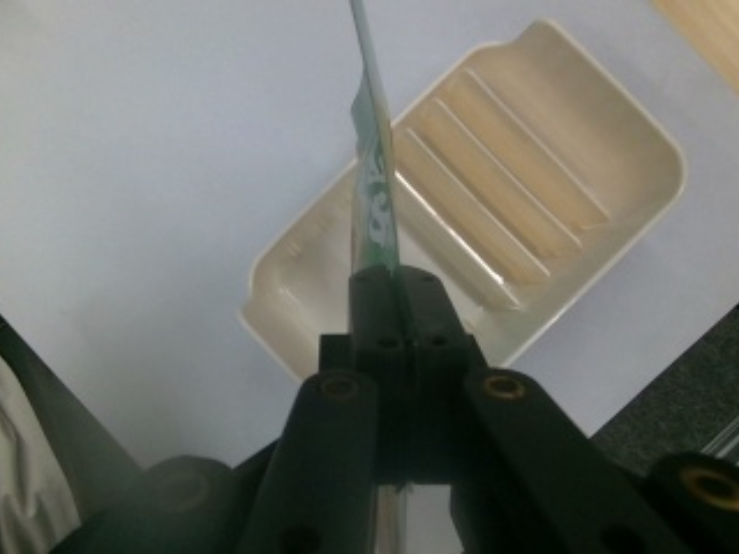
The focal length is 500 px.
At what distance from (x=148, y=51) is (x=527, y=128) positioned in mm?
273

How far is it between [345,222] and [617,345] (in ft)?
0.700

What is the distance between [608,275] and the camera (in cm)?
36.4

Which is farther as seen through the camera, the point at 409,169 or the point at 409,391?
the point at 409,169

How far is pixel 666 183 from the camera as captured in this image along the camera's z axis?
0.914ft

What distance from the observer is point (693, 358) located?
1.053 m

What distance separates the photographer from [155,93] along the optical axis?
1.167ft

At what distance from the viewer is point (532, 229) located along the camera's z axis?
12.83 inches

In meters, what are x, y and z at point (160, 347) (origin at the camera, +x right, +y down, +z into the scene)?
(-0.154, 0.052, 0.362)

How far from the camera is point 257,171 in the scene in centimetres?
35.8

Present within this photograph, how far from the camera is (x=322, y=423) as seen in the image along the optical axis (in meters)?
0.066

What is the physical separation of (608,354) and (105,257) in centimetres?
37.2

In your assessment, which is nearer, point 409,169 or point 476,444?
point 476,444

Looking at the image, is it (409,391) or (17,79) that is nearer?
(409,391)

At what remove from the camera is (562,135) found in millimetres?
332

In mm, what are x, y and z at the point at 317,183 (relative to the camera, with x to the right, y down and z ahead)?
(-38, -67, 359)

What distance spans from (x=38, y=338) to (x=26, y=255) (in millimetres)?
63

